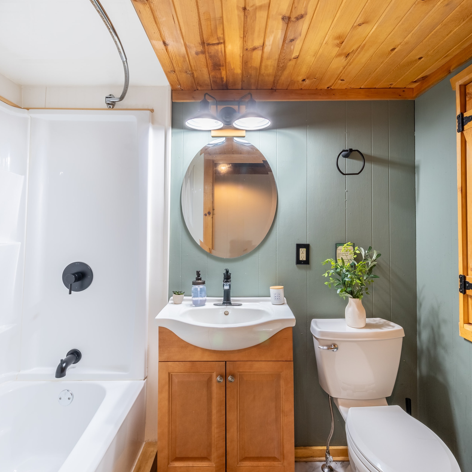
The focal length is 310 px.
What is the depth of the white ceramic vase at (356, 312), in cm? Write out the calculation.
Edge pixels: (355, 298), (355, 327)
Physical size ≈ 15.9 cm
Apparent size = 327 − 298 = 29 px
Distance from the camera = focal length × physical size / apparent size = 310 × 15.9 / 29 = 170.0 cm
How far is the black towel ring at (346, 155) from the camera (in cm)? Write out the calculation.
Edge pixels: (336, 161), (365, 161)
Physical size ≈ 17.6 cm
Apparent size = 365 − 336 = 29 px
Distance from the camera = focal length × physical size / apparent size = 310 × 17.6 / 29 = 188.1 cm
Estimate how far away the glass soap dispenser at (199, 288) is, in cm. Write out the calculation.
Edge pixels: (198, 270), (198, 306)
Physical size ≈ 20.3 cm
Apparent size = 306 − 270 = 36 px
Distance from the camera = focal length × physical size / apparent size = 310 × 20.3 / 36 = 174.8 cm
